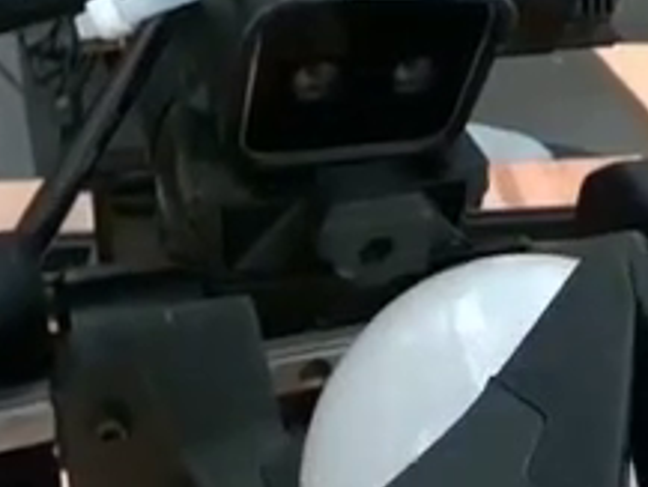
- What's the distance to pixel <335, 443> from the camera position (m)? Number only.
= 0.13
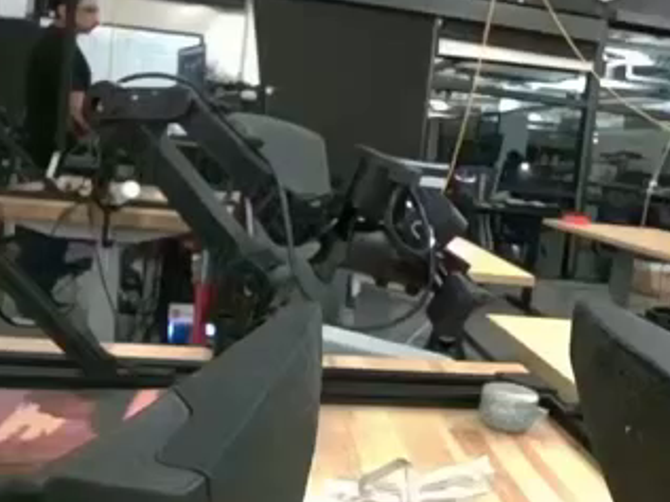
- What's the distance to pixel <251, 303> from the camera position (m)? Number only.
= 0.74
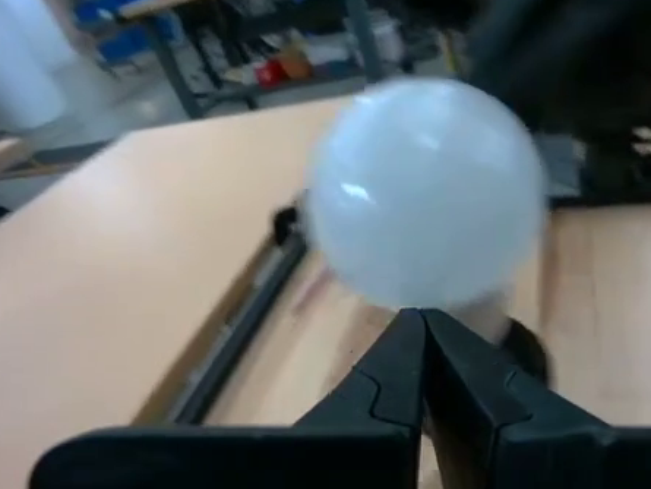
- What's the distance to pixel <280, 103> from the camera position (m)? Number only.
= 2.83
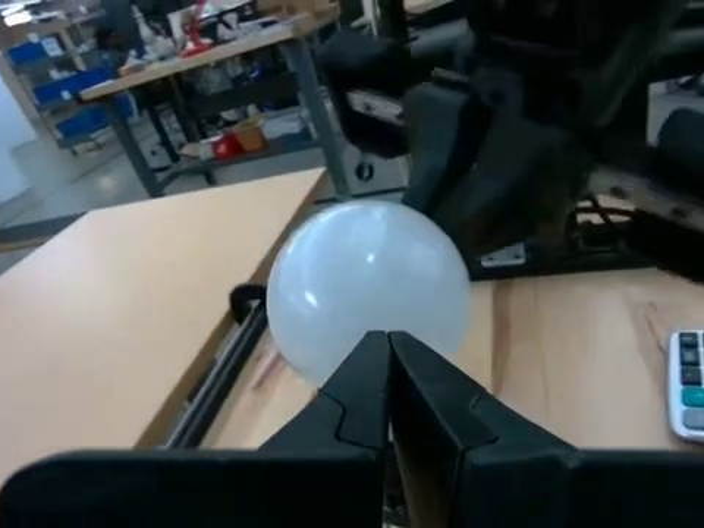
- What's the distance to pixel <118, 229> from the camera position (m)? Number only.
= 1.12
